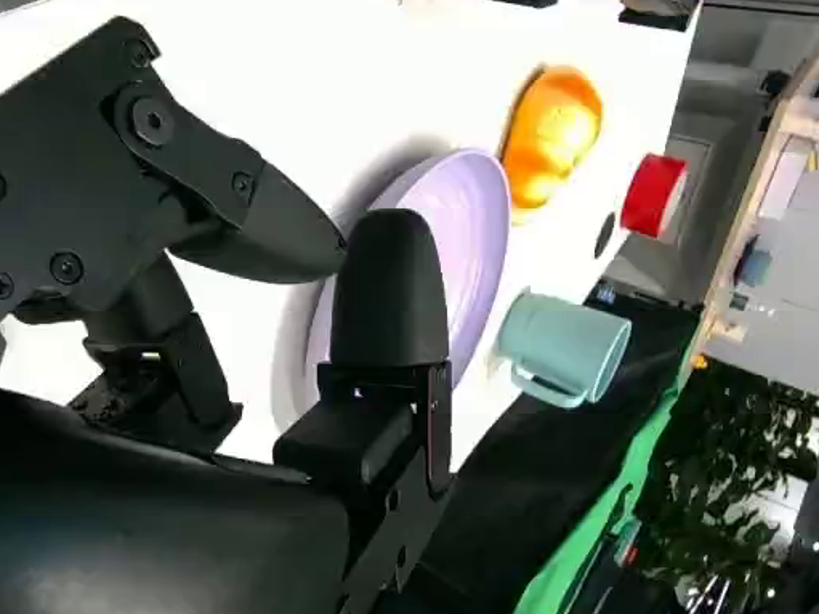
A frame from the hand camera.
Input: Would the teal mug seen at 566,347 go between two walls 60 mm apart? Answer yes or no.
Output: no
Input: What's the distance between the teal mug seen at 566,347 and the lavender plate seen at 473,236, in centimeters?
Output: My estimate is 18.0 cm.
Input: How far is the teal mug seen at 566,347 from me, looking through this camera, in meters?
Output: 0.539 m from the camera.
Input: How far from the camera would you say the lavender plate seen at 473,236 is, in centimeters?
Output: Estimated at 40.8 cm.
